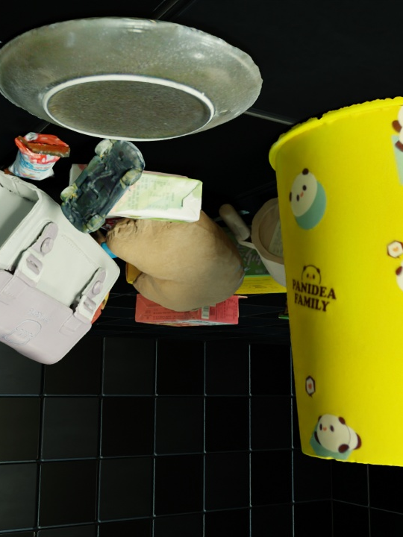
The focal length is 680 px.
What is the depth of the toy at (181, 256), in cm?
79.9
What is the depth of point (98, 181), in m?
0.56
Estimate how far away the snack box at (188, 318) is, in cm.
99.6
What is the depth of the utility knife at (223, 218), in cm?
81.2
